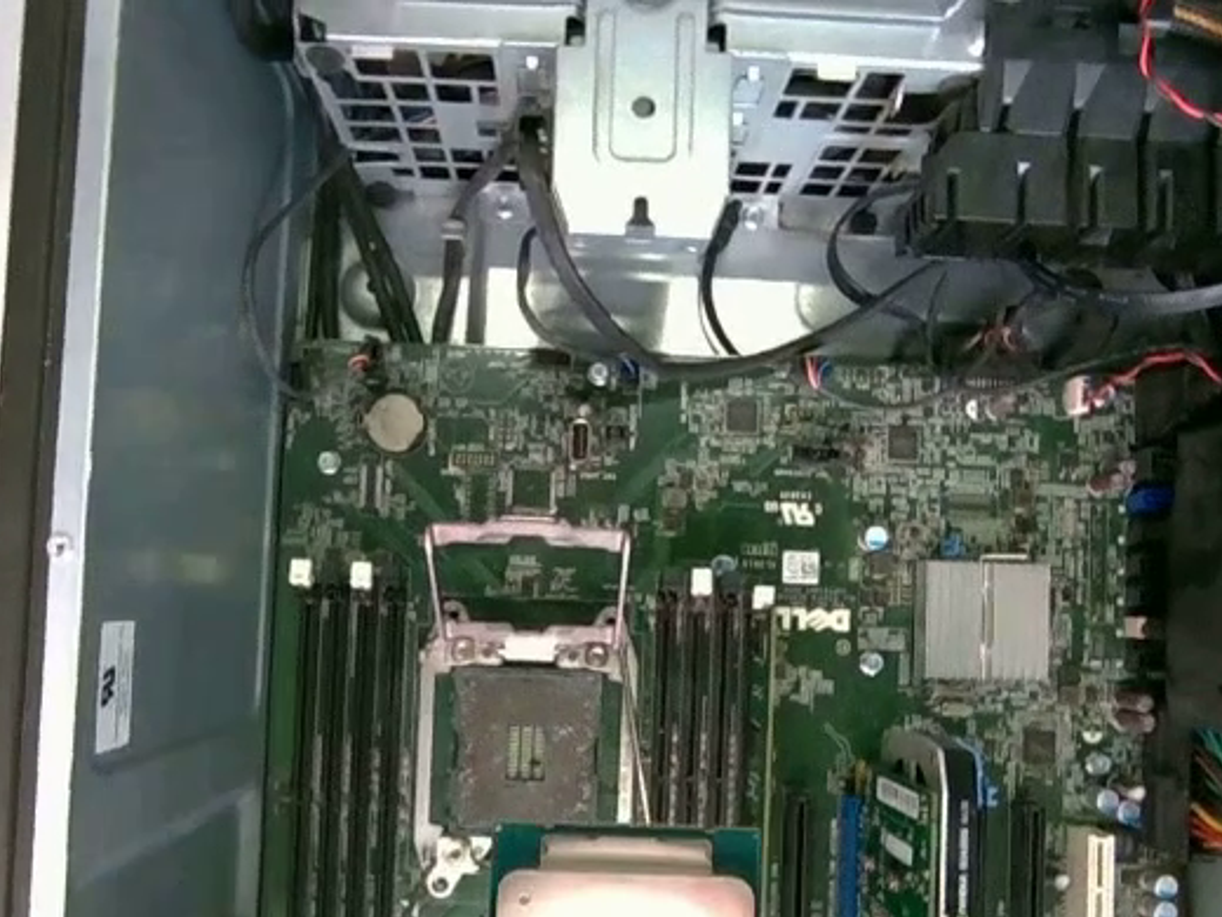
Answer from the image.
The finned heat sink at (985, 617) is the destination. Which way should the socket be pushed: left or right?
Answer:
right
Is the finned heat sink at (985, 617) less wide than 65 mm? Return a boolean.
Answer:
true
